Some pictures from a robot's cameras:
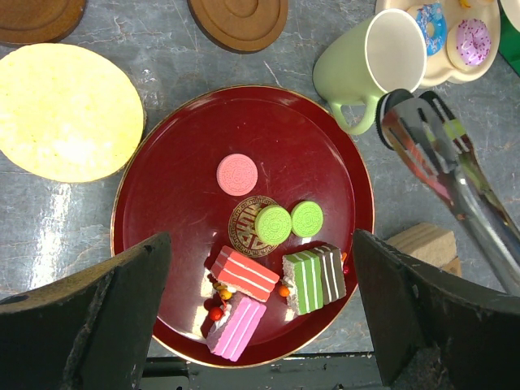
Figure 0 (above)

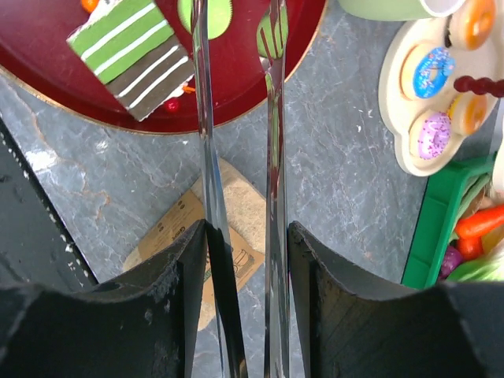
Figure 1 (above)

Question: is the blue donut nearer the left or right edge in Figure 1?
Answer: Right.

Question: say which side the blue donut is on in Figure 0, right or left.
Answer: Right.

